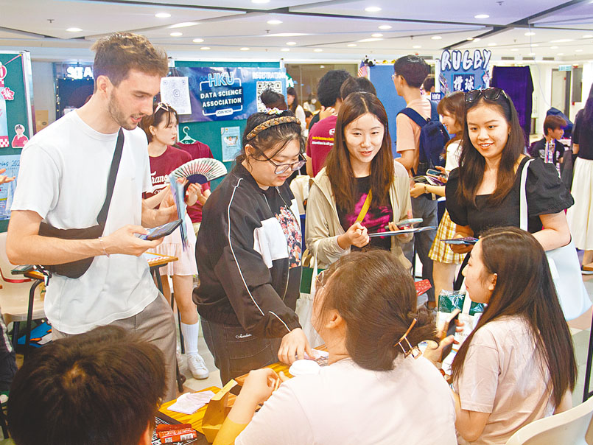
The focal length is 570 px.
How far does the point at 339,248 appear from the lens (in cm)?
244

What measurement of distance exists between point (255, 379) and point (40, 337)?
10.5 ft

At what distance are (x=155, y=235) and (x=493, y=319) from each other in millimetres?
1075

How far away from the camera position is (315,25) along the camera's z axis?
25.6ft

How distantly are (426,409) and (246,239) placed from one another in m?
0.83

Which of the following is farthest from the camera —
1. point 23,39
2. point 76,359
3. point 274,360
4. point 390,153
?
point 23,39

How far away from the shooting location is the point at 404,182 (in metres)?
2.72

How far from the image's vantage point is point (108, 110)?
1.83m

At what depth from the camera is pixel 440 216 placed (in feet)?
15.8

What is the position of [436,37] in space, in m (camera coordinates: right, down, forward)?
(2.46, -3.24, 10.04)

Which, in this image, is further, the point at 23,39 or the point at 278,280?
the point at 23,39

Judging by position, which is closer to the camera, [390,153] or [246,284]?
[246,284]

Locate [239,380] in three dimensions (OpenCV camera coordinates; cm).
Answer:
(-16, 45, 162)

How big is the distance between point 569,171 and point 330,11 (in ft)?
10.7

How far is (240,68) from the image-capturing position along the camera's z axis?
19.2ft

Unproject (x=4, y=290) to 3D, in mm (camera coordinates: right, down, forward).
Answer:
(-2062, 482, 4084)

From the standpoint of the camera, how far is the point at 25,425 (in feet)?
3.25

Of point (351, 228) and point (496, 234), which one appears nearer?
point (496, 234)

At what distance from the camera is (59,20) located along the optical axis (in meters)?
6.61

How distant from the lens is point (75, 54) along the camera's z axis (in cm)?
985

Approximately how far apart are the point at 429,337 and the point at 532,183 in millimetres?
1345

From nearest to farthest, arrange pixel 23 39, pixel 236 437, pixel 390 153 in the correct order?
pixel 236 437 < pixel 390 153 < pixel 23 39

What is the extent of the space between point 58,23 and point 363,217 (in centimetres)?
570
